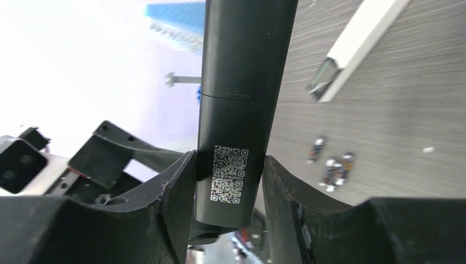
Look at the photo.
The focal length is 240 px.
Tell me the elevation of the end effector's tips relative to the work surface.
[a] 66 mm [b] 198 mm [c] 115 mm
[b]
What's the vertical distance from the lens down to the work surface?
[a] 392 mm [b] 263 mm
[b]
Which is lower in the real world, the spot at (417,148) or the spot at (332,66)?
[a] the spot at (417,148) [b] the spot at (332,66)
[a]
